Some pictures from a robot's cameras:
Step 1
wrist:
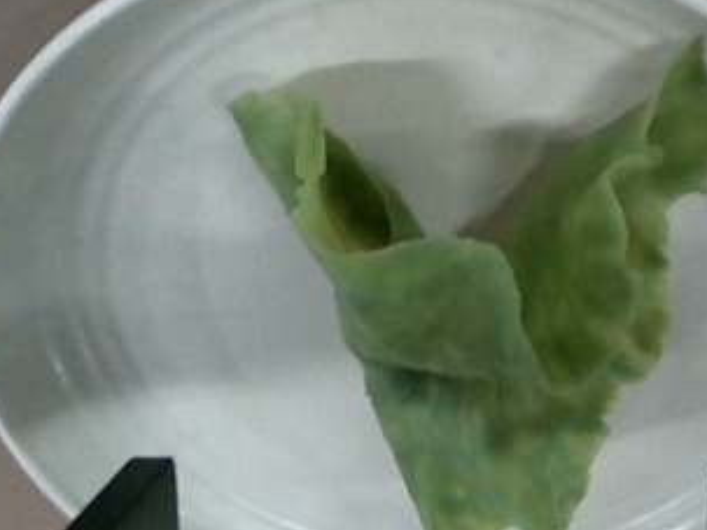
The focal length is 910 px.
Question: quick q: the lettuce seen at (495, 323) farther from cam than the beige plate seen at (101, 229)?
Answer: Nope.

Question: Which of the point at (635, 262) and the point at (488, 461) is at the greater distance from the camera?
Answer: point at (488, 461)

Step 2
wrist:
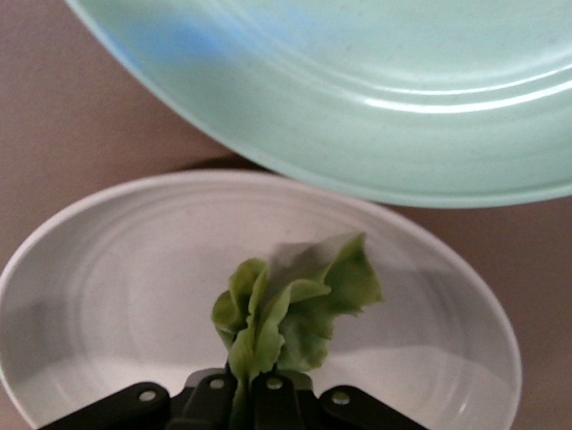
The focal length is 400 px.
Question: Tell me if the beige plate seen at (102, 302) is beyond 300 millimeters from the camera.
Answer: Nope.

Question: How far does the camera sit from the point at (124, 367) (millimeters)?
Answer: 176

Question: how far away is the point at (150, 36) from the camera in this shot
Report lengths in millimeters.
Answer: 85

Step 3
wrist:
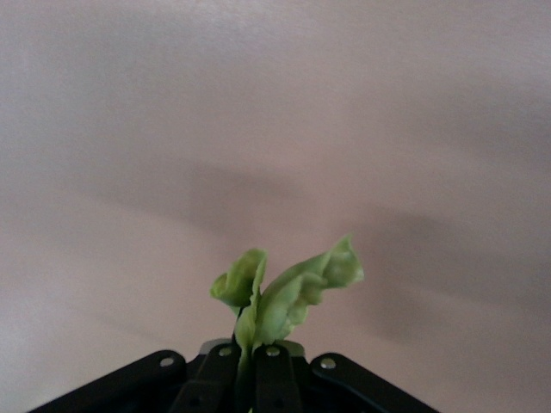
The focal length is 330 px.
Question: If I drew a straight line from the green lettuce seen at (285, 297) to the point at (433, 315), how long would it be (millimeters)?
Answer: 164

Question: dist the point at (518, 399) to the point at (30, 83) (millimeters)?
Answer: 450

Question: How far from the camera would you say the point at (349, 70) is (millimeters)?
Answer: 195

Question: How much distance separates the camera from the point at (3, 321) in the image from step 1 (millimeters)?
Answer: 205

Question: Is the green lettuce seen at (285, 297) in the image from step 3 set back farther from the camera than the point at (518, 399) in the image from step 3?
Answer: Nope.

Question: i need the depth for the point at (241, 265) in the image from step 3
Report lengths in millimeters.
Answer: 146

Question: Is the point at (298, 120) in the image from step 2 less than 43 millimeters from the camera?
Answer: Nope.

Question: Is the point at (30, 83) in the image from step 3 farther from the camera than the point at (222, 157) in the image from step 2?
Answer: Yep.

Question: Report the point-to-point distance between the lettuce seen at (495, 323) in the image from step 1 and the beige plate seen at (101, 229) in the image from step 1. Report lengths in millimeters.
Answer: 95

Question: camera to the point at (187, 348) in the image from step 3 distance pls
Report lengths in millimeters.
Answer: 336

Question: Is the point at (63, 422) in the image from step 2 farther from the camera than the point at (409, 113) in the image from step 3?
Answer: Nope.

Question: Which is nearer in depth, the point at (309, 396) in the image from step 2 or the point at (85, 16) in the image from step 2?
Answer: point at (85, 16) in the image from step 2

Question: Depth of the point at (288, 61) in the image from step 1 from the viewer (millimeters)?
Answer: 170

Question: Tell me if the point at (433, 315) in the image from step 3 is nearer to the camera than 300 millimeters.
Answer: Yep.

